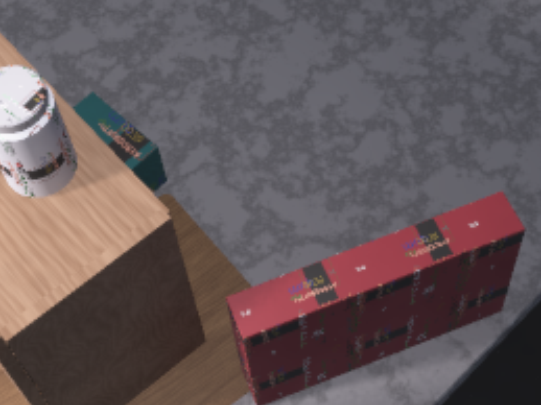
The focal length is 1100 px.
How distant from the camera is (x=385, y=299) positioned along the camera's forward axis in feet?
3.612

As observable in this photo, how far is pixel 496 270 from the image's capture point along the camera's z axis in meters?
1.149

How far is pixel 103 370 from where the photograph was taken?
1.128 metres

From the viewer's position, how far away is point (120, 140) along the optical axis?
51.66 inches

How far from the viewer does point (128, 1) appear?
1.524m

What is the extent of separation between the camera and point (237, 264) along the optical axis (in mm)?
1309

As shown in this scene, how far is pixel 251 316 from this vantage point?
1059 mm
